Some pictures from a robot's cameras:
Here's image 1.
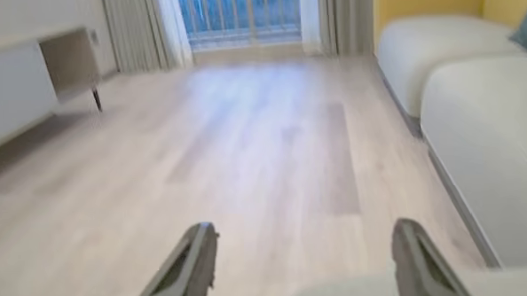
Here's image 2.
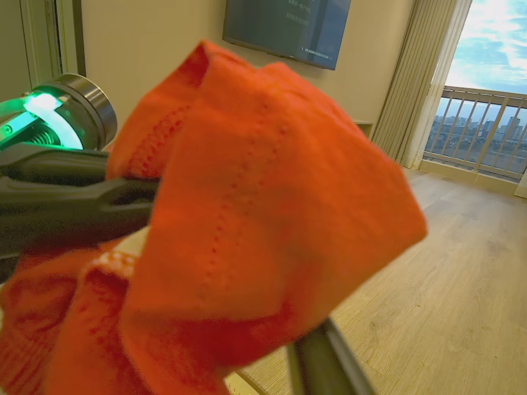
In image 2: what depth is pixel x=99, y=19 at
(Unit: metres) 1.06
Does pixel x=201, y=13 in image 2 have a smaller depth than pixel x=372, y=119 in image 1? yep
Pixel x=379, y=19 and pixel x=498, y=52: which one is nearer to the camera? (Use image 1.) pixel x=498, y=52
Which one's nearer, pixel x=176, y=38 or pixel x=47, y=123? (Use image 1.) pixel x=47, y=123
